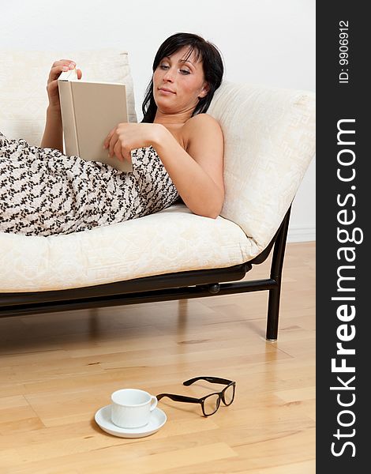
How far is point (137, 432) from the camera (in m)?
3.152
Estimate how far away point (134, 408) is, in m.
3.136
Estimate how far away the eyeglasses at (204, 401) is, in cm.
331.7
